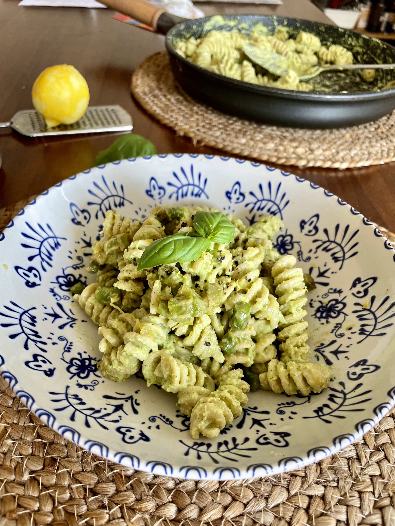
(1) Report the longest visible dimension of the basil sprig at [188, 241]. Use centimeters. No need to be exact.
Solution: Roughly 5 centimeters at its longest.
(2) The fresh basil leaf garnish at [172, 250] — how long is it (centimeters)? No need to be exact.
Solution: Approximately 4 centimeters.
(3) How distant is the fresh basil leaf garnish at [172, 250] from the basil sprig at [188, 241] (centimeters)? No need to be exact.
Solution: Estimated: 1 centimeter.
